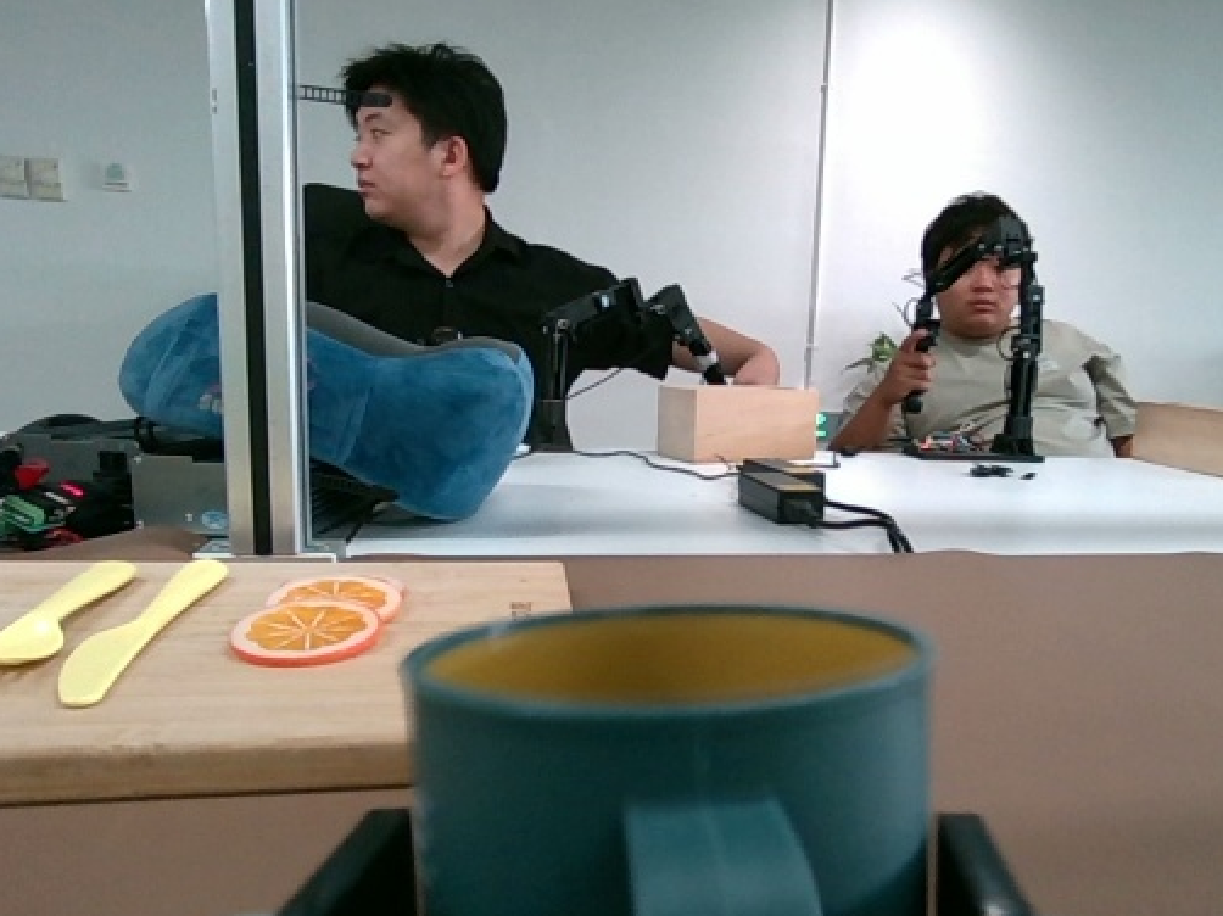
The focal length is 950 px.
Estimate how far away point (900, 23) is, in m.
3.058
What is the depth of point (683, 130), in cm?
303.7
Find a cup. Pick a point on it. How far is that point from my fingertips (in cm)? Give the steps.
Where the fingertips would meet: at (674, 871), depth: about 16.4 cm
Cup: at (668, 849), depth: about 10.3 cm
Forward = object depth - fingertip depth = 10.3 - 16.4 = -6.1 cm
Right of the fingertips: about 0.3 cm
Down from the fingertips: about -2.6 cm
Total distance = sqrt(forward^2 + right^2 + down^2) = sqrt((-6.1)^2 + 0.3^2 + (-2.6)^2) = 6.6 cm
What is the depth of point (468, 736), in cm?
11.3
